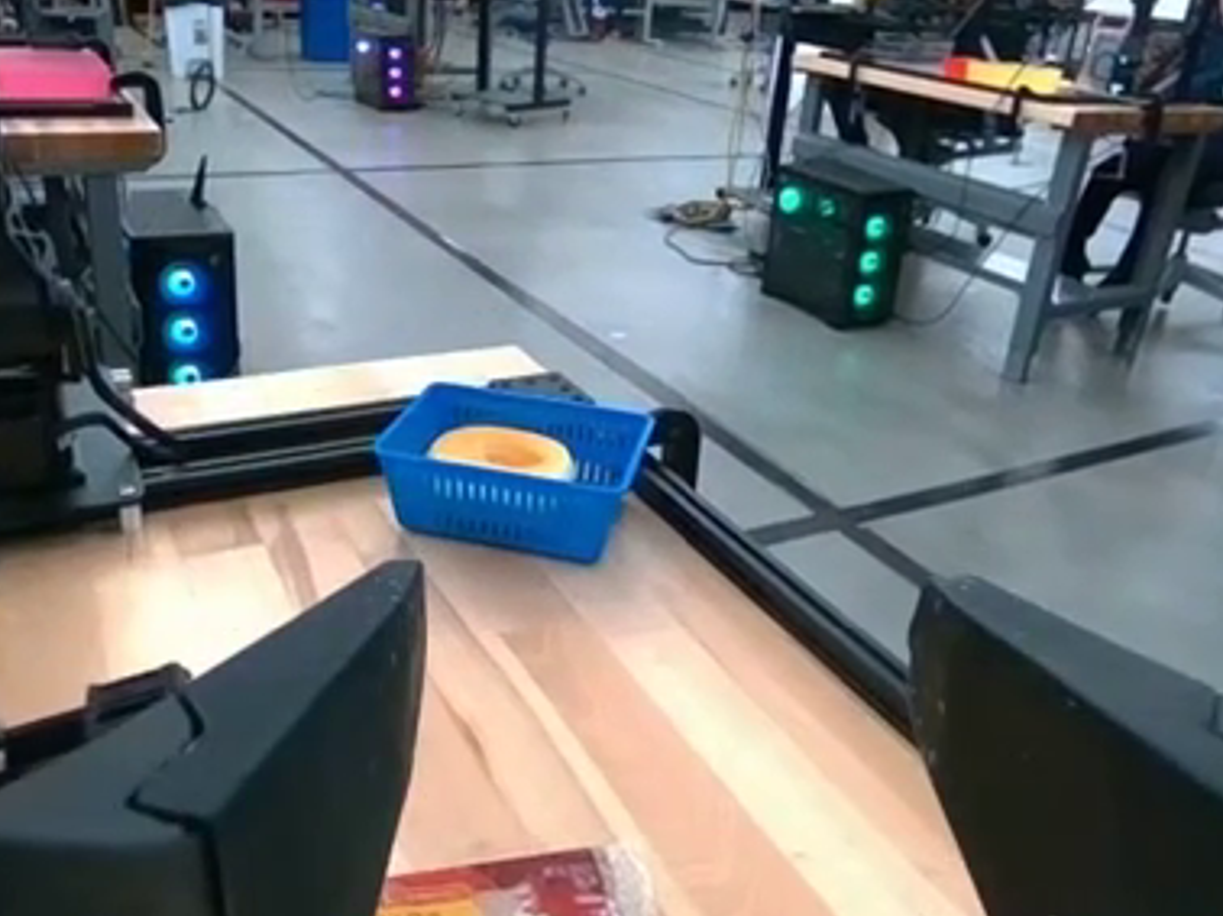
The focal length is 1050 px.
(1) If I'm looking through this camera, how far away is the yellow doughnut?
Solution: 67.1 cm
(2) i wonder if the blue basket seen at column 499, row 509 is wider than 8 cm
Write 1 for yes and 0 for no.
Solution: 1
(3) From this vantage point, how far off is the blue basket seen at column 499, row 509?
Solution: 62.5 cm
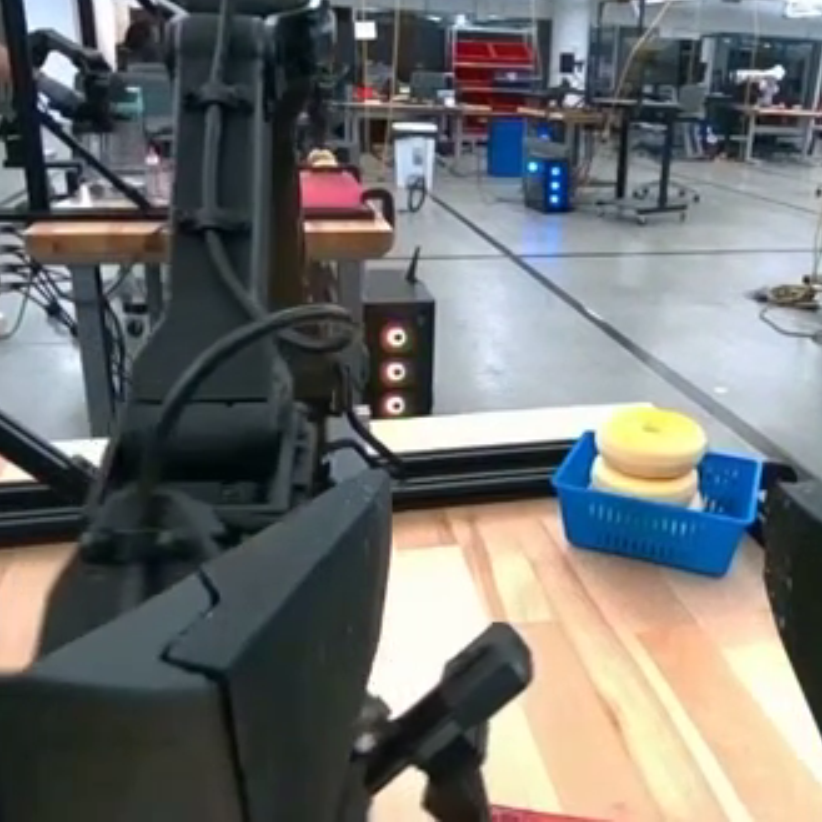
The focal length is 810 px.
(4) If I'm looking through this camera, how far away is the blue basket seen at column 688, row 538?
Solution: 60.9 cm
(5) i wonder if the doughnut seen at column 648, row 438 is wider than 10 cm
Write 1 for yes and 0 for no.
Solution: 0
(6) From this vantage point, how far off is the doughnut seen at column 648, row 438?
Solution: 62.5 cm
